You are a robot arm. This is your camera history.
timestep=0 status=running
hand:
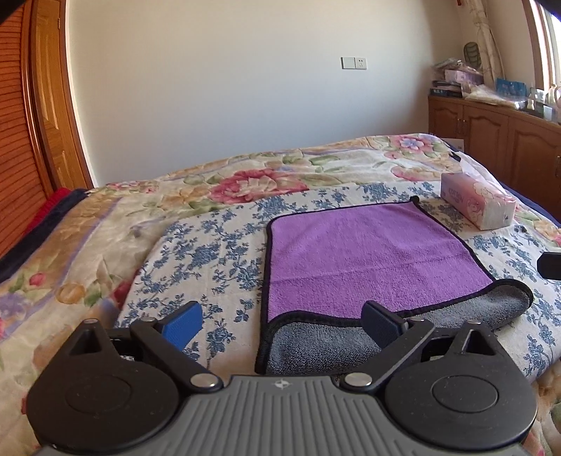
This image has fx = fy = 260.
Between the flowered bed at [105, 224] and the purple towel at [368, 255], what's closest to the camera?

the purple towel

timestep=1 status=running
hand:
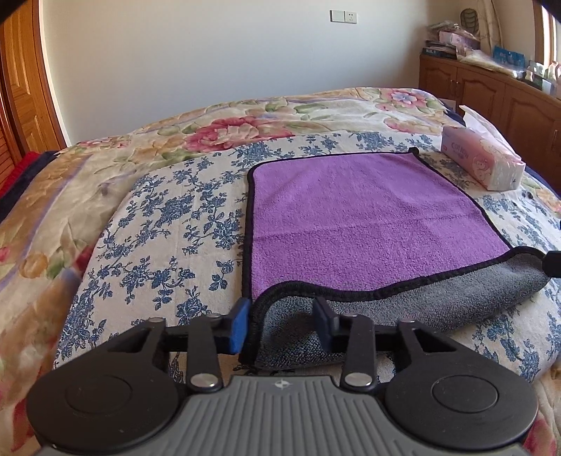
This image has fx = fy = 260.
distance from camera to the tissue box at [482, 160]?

about 31.0 centimeters

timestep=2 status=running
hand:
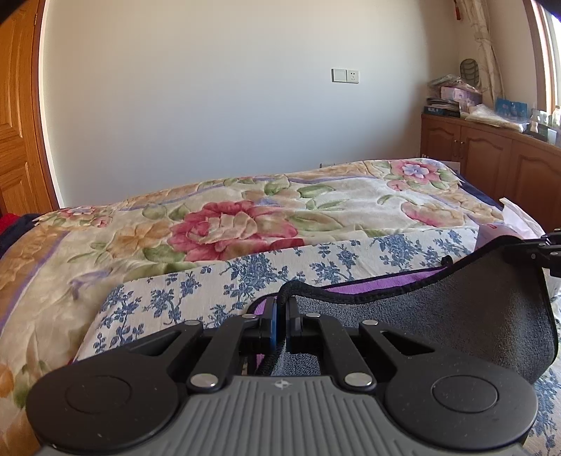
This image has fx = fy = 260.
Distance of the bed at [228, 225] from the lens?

about 55.8 centimeters

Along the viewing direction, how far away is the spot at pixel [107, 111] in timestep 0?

about 132.9 centimeters

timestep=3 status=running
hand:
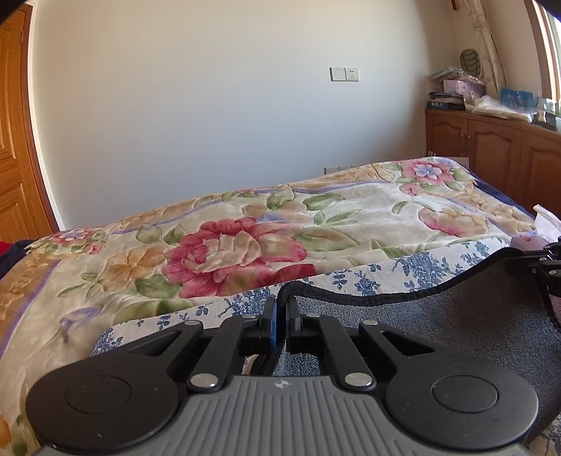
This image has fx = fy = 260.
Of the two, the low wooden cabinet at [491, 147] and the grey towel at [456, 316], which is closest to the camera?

the grey towel

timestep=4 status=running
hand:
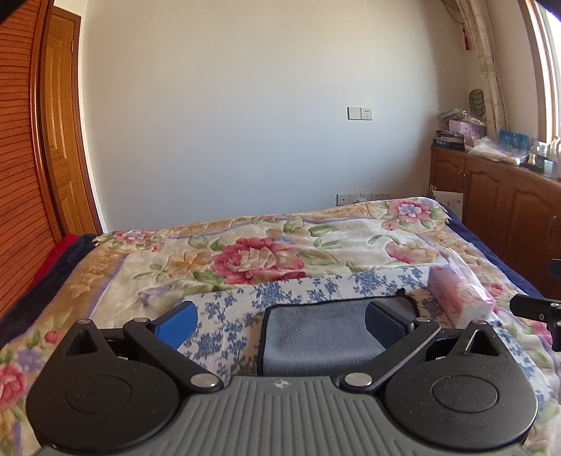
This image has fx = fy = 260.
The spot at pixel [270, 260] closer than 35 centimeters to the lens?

no

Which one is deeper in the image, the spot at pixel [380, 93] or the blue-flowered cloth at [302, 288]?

the spot at pixel [380, 93]

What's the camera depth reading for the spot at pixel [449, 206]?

about 148.3 centimeters

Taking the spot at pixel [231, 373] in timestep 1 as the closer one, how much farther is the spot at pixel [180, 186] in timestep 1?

about 22.2 centimeters

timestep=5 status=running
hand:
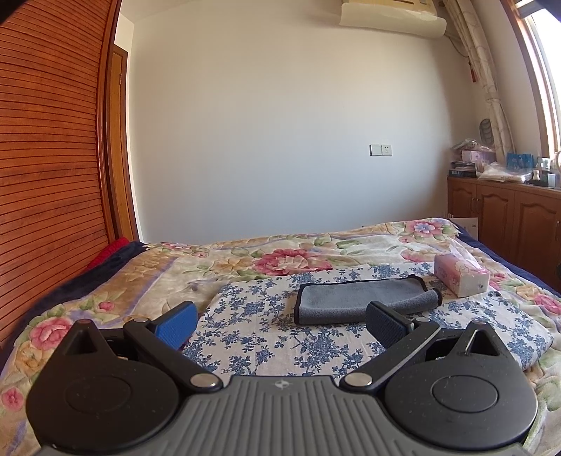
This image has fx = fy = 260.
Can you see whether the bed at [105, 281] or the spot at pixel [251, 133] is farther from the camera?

the spot at pixel [251, 133]

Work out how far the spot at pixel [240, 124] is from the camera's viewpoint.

about 174.7 centimeters

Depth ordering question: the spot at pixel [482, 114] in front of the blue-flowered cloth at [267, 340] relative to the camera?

no

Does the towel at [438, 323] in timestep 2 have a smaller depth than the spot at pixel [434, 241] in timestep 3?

yes

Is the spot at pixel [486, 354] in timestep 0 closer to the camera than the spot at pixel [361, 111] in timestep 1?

yes

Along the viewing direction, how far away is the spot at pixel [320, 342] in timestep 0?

about 20.8 centimeters

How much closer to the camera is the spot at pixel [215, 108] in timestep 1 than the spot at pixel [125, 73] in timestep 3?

25.0 centimeters

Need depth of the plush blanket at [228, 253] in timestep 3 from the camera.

about 47.8 centimeters

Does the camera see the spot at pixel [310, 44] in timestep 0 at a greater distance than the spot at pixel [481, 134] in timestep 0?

yes

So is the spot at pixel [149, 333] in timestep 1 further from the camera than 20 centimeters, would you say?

no

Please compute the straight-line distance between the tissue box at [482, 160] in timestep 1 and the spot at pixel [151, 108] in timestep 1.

about 170.8 centimeters

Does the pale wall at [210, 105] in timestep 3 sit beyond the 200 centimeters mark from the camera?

no

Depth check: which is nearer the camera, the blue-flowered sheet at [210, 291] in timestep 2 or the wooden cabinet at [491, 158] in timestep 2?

the blue-flowered sheet

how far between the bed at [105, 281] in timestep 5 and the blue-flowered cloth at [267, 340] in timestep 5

about 58.9 centimeters

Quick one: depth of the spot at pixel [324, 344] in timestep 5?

about 41.3 centimeters

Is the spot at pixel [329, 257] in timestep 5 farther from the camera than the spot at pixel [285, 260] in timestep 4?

yes

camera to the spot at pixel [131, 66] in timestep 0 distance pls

about 120.4 centimeters

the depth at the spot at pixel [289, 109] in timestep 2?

about 137.8 centimeters

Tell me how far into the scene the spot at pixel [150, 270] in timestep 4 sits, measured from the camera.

about 72.4 centimeters

